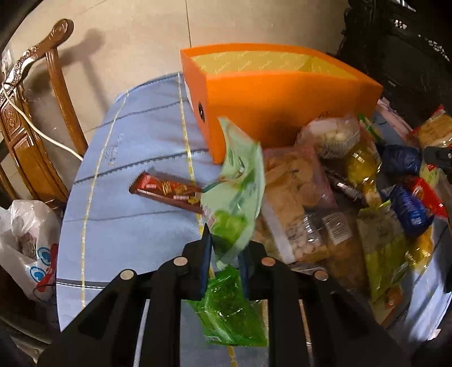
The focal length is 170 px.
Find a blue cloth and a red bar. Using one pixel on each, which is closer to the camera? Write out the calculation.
Blue cloth: pixel (127, 158), depth ≈ 23.5 cm
Red bar: pixel (167, 190), depth ≈ 18.5 cm
Depths: 18.5 < 23.5
Answer: red bar
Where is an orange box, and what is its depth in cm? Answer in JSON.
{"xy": [282, 107], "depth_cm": 17.3}
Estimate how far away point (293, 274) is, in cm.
6.8
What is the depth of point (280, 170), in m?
0.162
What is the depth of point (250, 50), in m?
0.276
